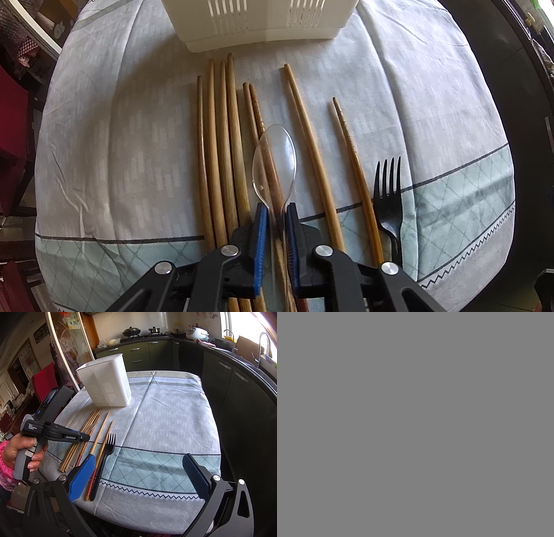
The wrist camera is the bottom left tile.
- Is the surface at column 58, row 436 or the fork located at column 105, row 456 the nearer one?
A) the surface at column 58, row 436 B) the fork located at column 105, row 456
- A)
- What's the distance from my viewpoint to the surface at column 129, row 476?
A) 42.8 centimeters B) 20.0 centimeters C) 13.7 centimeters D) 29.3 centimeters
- B)
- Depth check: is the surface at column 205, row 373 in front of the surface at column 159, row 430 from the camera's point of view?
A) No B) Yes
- A)
